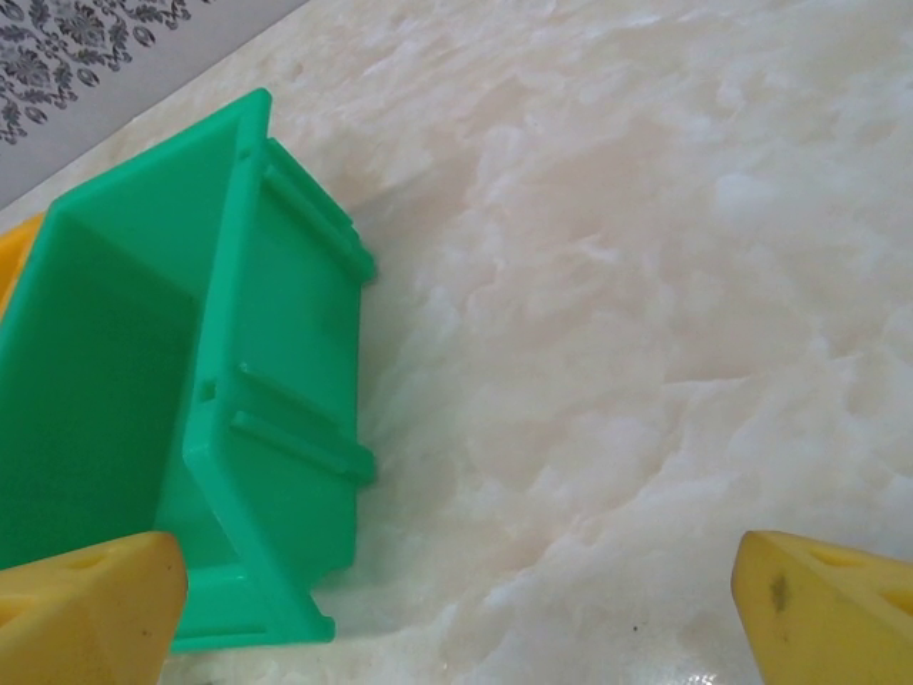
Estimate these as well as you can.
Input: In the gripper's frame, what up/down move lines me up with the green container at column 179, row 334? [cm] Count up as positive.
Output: -4
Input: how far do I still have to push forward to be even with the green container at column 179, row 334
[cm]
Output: 17
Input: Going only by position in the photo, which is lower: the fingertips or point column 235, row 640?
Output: point column 235, row 640
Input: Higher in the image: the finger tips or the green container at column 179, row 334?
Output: the green container at column 179, row 334
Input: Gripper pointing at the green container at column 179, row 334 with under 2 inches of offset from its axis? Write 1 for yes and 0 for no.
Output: 0
